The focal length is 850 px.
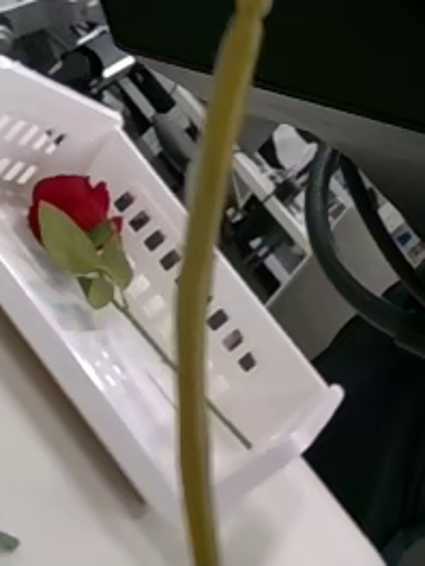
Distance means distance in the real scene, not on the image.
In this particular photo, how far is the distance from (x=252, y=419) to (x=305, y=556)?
0.443 ft

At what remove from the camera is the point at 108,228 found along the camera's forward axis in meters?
0.744

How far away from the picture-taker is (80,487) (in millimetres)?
551

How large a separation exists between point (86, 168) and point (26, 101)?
162mm

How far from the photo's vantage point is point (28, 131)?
728 millimetres

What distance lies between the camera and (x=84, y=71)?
2010mm

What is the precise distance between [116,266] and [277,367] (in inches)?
7.01

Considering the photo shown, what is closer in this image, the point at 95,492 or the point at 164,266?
the point at 95,492

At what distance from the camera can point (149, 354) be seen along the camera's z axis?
0.783 meters

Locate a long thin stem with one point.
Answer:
(196, 284)

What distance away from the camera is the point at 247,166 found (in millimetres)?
2917

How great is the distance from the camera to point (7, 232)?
722mm

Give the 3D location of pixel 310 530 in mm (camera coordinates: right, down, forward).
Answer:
(98, 247, 840)

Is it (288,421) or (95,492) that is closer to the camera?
(95,492)

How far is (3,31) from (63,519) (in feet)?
5.732

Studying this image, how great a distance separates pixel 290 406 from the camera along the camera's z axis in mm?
790

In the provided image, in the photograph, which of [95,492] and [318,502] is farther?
[318,502]

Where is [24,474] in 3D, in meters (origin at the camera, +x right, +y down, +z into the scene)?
(-0.111, 0.114, 0.510)
